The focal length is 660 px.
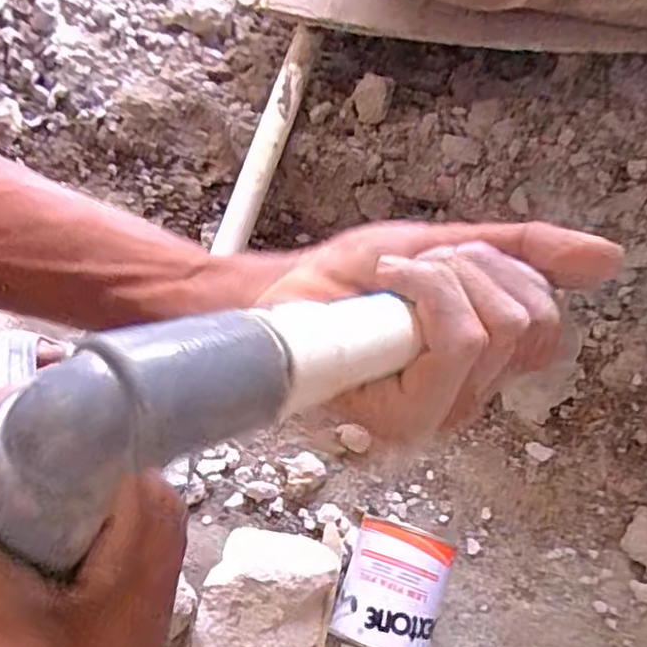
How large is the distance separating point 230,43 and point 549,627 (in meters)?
0.574

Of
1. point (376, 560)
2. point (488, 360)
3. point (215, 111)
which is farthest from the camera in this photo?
point (215, 111)

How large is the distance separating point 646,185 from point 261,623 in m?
0.437

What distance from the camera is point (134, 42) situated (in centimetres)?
63.7

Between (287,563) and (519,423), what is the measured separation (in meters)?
0.209

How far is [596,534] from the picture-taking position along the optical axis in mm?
471

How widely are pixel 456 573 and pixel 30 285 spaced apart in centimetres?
35.4

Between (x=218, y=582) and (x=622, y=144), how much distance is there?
46.0 cm

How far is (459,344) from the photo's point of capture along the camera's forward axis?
20.8 cm

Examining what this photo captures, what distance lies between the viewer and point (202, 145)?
604mm

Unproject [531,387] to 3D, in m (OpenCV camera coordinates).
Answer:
(0.157, 0.051, 0.518)

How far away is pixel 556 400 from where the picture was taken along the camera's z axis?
515mm

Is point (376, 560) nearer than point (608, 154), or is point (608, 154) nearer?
point (376, 560)

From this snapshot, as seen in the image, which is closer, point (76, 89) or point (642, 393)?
point (642, 393)

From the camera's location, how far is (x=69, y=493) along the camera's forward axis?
0.422 ft

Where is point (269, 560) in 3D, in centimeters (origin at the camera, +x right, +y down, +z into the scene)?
(-3.7, 16.1, 43.3)

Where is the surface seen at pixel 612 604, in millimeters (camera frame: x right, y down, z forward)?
(192, 189, 448)

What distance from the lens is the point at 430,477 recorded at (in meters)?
0.508

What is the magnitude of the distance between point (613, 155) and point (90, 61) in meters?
0.471

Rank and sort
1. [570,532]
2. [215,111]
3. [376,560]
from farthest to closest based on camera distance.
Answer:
[215,111]
[570,532]
[376,560]

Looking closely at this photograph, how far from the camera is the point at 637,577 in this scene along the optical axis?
45.2 cm

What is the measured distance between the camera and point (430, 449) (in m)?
0.515

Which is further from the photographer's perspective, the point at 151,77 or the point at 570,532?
the point at 151,77
